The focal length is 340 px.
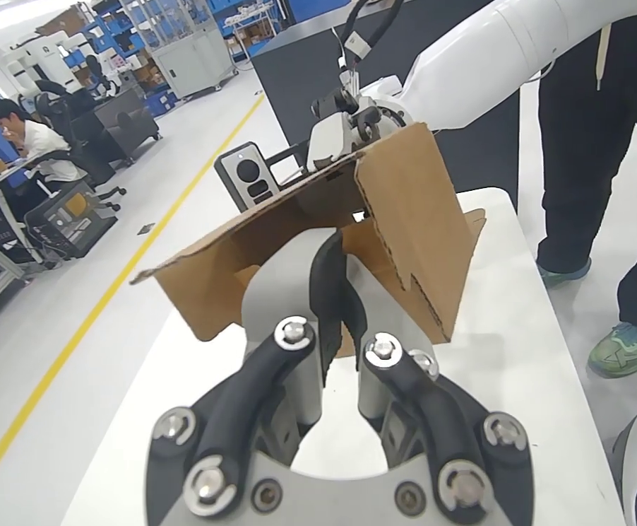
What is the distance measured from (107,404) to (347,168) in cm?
166.6

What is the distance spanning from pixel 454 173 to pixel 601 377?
744 millimetres

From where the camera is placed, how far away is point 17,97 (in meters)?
3.234

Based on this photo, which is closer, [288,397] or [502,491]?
[502,491]

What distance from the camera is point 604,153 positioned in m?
0.688

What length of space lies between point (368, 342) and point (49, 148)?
132.17 inches

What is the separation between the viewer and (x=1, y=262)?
242.9cm

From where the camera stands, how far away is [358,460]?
0.336m

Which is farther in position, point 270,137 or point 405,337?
point 270,137

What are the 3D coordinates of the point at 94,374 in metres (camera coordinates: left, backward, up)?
(1.037, -1.580, -0.515)

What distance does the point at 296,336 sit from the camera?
86 mm

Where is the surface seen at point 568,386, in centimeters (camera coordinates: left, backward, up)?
(-24.0, -30.5, -11.9)

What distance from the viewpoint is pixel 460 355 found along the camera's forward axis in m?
0.370

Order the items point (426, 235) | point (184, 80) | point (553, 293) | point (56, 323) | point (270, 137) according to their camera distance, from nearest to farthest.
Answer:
point (426, 235) → point (553, 293) → point (56, 323) → point (270, 137) → point (184, 80)

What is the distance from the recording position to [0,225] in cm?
246.0

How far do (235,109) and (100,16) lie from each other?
133.21 inches

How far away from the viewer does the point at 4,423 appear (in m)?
1.563
